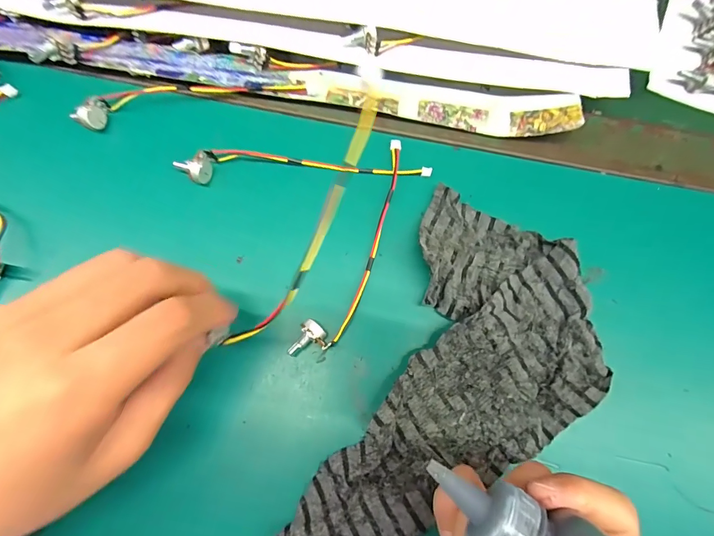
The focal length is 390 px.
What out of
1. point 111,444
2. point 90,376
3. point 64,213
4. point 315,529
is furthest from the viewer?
point 64,213

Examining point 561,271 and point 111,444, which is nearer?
point 111,444

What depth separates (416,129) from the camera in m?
0.289

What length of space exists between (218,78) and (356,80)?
101 mm

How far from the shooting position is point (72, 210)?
0.284 m

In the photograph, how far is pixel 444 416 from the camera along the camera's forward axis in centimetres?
23.3

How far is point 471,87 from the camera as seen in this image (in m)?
0.299

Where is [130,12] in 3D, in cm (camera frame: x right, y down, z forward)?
(-16.5, -18.7, 28.5)

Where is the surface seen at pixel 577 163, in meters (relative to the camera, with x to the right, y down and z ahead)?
(0.161, -0.076, 0.285)

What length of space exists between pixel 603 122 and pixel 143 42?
13.87 inches

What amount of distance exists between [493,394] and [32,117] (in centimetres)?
37.6

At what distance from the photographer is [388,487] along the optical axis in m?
0.224

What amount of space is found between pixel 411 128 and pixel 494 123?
61 mm

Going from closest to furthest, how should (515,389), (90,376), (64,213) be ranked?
(90,376), (515,389), (64,213)

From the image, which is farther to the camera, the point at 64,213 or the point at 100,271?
the point at 64,213

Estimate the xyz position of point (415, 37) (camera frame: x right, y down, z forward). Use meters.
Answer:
(0.042, -0.168, 0.284)

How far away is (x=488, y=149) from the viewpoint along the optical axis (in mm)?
290

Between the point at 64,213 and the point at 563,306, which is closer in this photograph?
the point at 563,306

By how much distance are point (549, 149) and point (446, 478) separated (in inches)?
9.54

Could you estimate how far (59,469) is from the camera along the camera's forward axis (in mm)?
139

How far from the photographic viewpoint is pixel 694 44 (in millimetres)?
323

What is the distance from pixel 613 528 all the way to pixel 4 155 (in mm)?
421

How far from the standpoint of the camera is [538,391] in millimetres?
237
